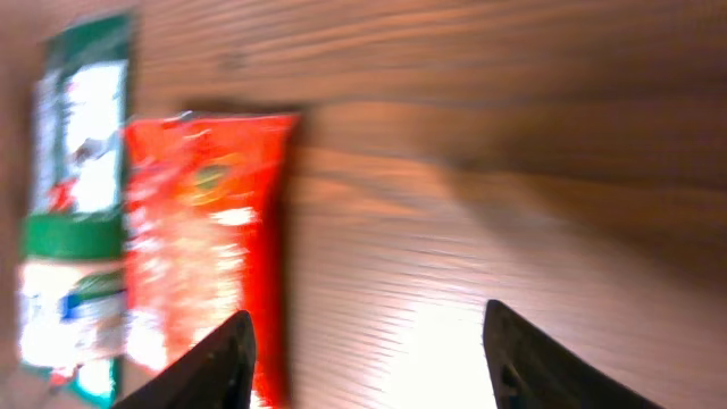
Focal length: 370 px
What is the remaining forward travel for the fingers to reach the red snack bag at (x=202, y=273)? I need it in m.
Around 0.077 m forward.

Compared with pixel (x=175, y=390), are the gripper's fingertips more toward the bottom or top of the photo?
The gripper's fingertips are nearer the top of the photo than pixel (x=175, y=390).

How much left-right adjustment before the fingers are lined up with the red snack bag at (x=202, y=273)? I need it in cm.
Just about 7.7 cm to the left.

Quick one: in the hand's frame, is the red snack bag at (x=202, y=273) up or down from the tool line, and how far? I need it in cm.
It's 3.5 cm down.

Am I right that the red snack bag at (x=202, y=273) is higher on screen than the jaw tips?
Yes.

